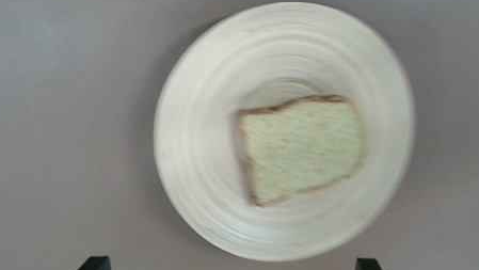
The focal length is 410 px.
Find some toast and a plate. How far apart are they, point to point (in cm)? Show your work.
Toast: pixel (301, 147), depth ≈ 48.7 cm
Plate: pixel (204, 79), depth ≈ 44.8 cm
Gap in the image plane ≈ 13.3 cm
Depth gap = 48.7 - 44.8 = 3.9 cm
Straight-line distance = sqrt(gap in the image plane^2 + depth gap^2) = sqrt(13.3^2 + 3.9^2) = 13.9 cm
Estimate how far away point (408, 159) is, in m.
0.565
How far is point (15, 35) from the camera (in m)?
0.421
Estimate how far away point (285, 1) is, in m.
0.479
